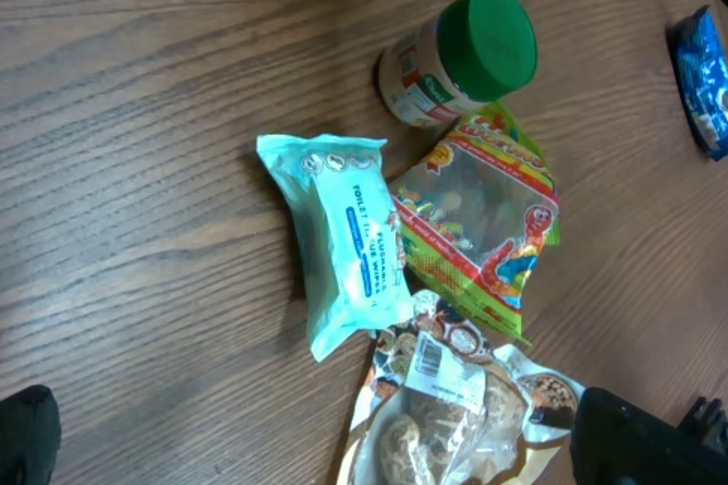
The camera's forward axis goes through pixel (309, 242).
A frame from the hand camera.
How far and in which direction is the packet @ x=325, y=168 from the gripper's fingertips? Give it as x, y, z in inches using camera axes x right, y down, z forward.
(0.4, -2.9, 6.7)

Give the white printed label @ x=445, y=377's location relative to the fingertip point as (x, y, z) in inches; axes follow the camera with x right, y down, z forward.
(3.4, 2.0, 8.1)

